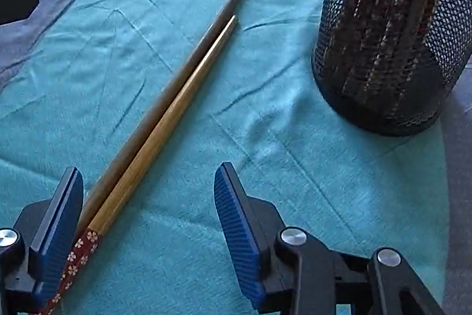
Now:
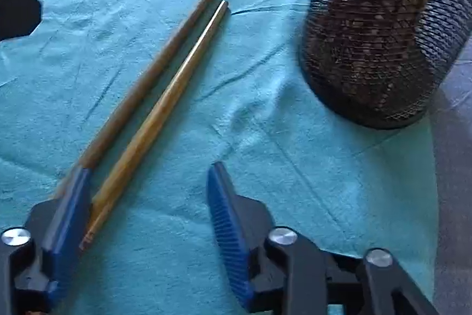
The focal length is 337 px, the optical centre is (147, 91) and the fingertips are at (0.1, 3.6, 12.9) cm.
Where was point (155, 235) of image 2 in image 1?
[175, 241]
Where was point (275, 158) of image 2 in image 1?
[290, 167]
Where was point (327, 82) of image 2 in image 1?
[340, 93]
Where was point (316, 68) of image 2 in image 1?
[330, 79]
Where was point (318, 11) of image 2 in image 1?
[329, 24]
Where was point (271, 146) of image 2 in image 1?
[286, 156]
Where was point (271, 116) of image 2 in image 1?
[286, 127]
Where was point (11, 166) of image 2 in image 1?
[41, 178]
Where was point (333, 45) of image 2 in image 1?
[346, 57]
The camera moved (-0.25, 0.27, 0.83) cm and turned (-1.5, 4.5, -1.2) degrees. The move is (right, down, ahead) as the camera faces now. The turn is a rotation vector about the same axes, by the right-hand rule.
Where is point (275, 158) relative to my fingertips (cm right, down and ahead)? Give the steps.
Match in image 1: (290, 167)
Lens distortion: too large to triangulate
Depth by eye ~ 12.5 cm
Right of the camera ~ 5.1 cm
Down from the camera ~ 2.6 cm
From the fingertips = (right, down, depth) - fingertips = (5.1, 2.6, 12.5) - (0.1, 3.6, 12.9) = (5.0, -1.0, -0.4) cm
Between the fingers? maybe
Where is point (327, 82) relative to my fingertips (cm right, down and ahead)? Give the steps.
Match in image 1: (340, 93)
Lens distortion: too large to triangulate
Depth by eye ~ 13.2 cm
Right of the camera ~ 7.9 cm
Down from the camera ~ -0.4 cm
From the fingertips = (right, down, depth) - fingertips = (7.9, -0.4, 13.2) - (0.1, 3.6, 12.9) = (7.8, -4.0, 0.3) cm
Between the fingers? no
